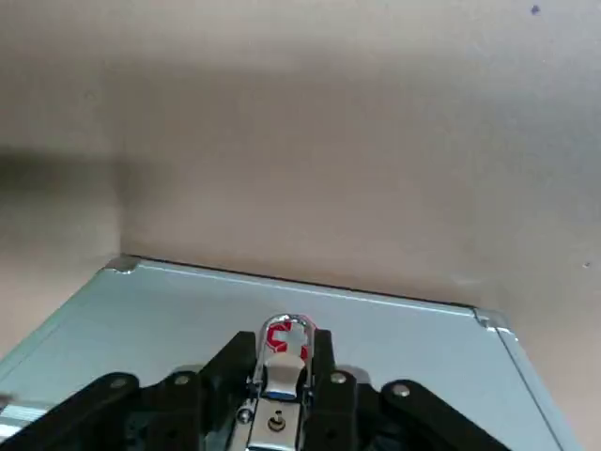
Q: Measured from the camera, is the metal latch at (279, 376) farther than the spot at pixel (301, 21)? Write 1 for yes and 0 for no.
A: 0
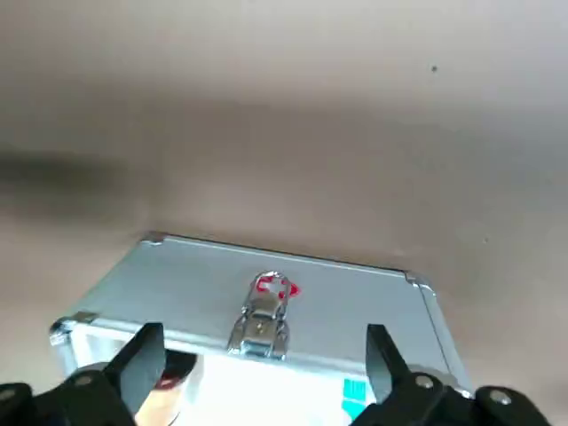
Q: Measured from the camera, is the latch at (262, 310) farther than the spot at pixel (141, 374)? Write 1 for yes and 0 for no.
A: 1
